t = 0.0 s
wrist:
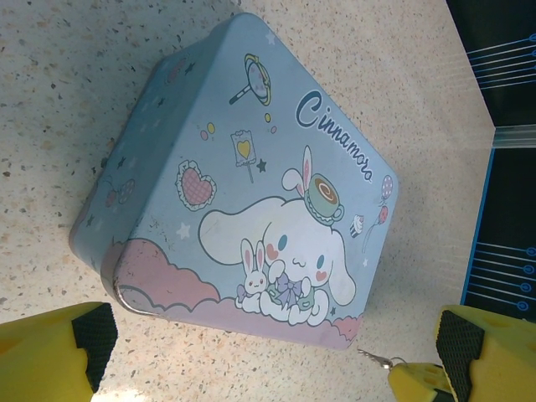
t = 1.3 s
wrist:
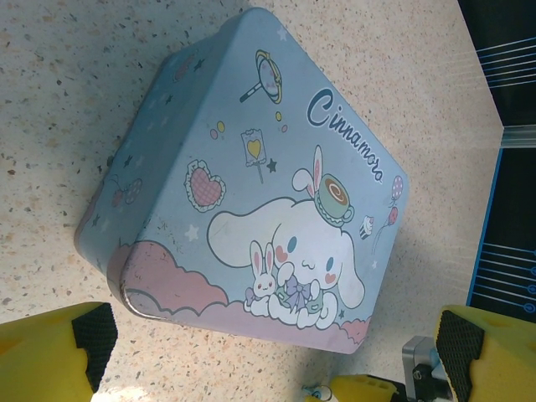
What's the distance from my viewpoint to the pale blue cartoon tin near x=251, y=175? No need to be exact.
14 cm
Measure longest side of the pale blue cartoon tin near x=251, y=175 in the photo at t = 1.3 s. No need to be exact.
18 cm
